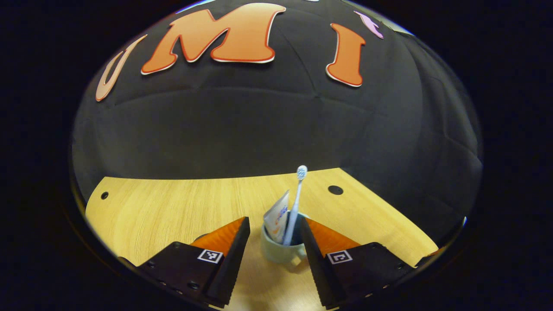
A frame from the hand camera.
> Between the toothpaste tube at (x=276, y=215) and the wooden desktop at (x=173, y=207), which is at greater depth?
The farther one is the wooden desktop.
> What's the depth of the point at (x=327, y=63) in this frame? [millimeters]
I'd say 309 mm.
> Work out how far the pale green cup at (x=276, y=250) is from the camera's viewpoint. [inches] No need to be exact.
Looks like 7 in.
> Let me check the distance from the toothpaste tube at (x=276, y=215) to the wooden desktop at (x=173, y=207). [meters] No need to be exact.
0.34 m or so.
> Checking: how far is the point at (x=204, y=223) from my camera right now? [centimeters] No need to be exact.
Around 28 cm.
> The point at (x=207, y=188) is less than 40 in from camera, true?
yep
